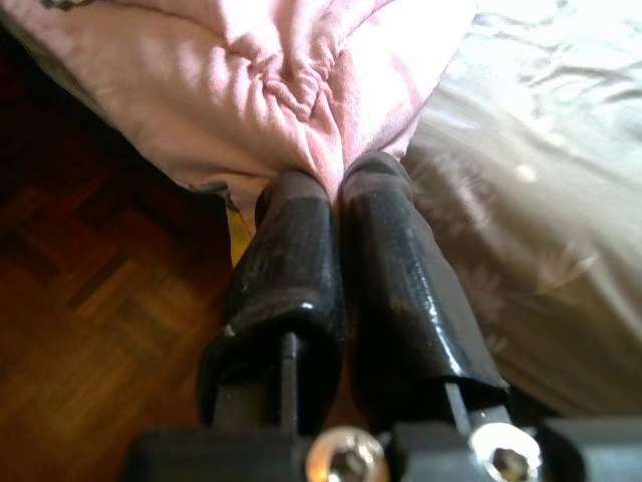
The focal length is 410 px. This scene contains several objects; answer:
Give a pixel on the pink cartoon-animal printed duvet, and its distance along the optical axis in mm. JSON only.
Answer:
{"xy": [292, 90], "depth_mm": 95}

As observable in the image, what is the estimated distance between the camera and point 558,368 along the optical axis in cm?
46.6

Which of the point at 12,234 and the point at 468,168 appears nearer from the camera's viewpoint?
the point at 468,168

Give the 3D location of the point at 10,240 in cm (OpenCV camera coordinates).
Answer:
(-61.7, 0.5, 80.4)

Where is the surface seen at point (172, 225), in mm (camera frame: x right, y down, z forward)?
(-301, -26, 833)

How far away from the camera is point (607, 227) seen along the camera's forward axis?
39.9 centimetres

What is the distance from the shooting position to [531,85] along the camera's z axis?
1.535 feet

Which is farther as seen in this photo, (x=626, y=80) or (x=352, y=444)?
(x=626, y=80)

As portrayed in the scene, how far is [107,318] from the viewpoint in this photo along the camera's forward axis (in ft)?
2.483

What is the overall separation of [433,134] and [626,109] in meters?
0.259

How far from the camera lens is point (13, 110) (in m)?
0.882

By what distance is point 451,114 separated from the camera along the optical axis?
17.00 inches

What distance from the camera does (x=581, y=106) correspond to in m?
0.465

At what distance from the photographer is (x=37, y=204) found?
0.825m

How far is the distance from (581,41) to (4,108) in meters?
1.100

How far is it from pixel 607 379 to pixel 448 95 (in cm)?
35.8

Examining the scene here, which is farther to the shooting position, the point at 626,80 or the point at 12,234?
the point at 12,234

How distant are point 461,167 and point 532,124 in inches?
4.39
